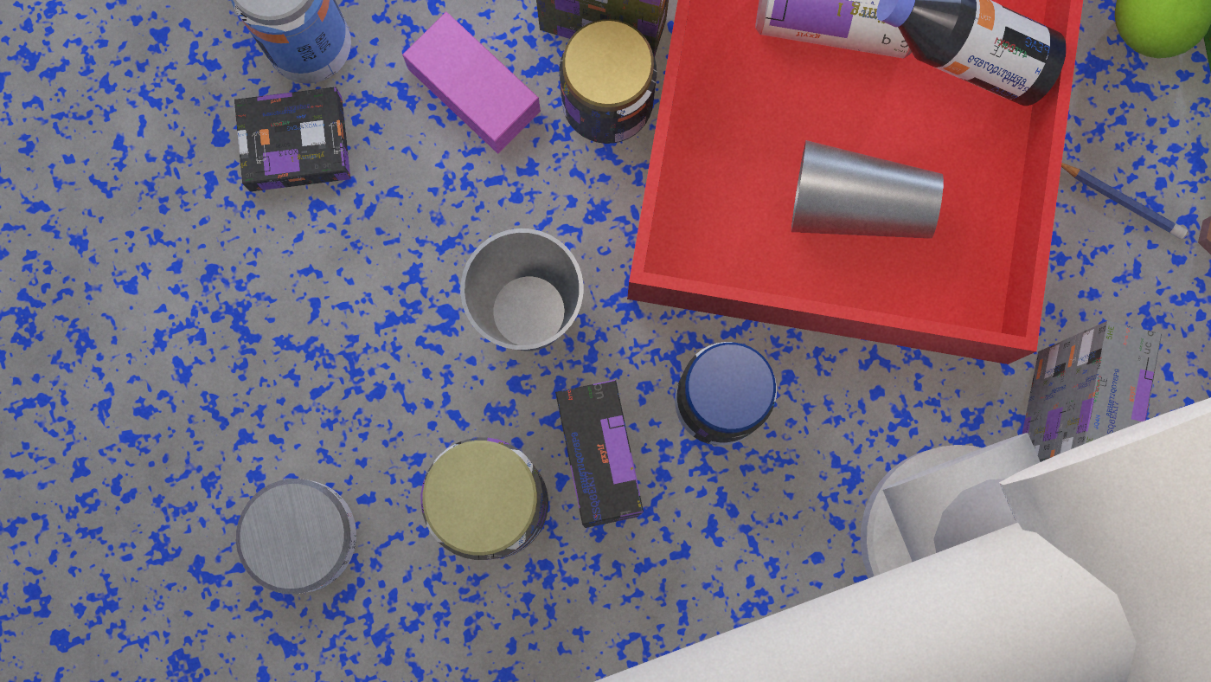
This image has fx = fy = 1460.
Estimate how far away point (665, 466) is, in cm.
112.0
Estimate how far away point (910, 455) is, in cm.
112.2
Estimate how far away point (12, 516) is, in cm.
111.3
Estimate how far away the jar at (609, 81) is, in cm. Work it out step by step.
Real size ≈ 7.0 cm
Edge pixels: (560, 81), (655, 81)
Apparent size = 655 − 560 = 95 px
Depth = focal length × real size ÷ apparent size = 1460 × 7.0 ÷ 95 = 107.6 cm
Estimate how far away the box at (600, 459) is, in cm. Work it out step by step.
Real size ≈ 8.9 cm
Edge pixels: (585, 386), (613, 521)
Apparent size = √((613 − 585)² + (521 − 386)²) = 138 px
Depth = focal length × real size ÷ apparent size = 1460 × 8.9 ÷ 138 = 94.2 cm
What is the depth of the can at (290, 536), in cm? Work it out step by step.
Real size ≈ 8.8 cm
Edge pixels: (236, 536), (355, 536)
Apparent size = 355 − 236 = 119 px
Depth = focal length × real size ÷ apparent size = 1460 × 8.8 ÷ 119 = 108.0 cm
